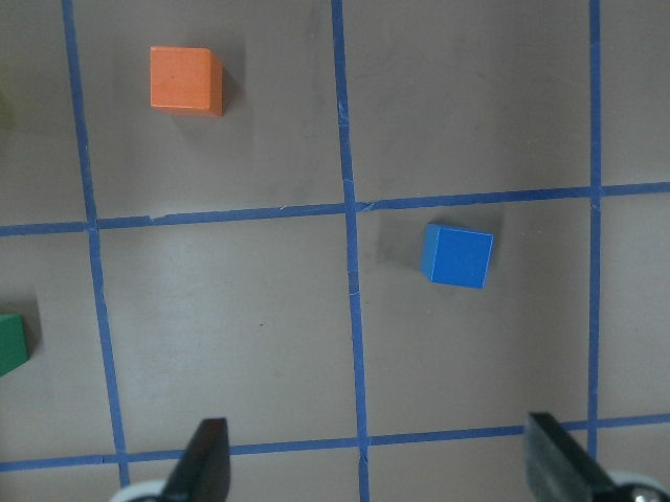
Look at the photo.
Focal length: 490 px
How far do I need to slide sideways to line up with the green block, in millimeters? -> left 315mm
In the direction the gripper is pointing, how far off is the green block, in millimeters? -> 286mm
